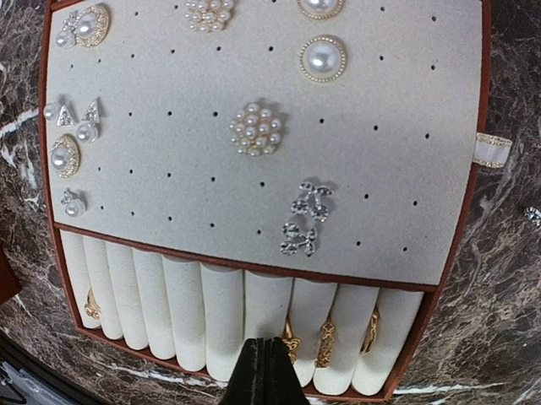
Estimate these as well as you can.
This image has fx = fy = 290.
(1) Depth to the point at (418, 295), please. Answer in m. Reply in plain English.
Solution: The point at (418, 295) is at a depth of 0.082 meters.
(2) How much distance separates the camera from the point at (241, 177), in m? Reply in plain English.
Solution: The estimated depth of the point at (241, 177) from the camera is 0.080 meters.
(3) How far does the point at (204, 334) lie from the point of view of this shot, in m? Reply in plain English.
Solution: Along the camera's viewing axis, the point at (204, 334) is 0.104 meters out.
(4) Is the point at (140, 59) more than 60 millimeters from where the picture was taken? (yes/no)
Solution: Yes
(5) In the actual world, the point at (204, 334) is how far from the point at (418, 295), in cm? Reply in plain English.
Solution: The straight-line distance between the point at (204, 334) and the point at (418, 295) is 8.0 centimeters.
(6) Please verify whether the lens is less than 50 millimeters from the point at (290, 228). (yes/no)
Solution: No
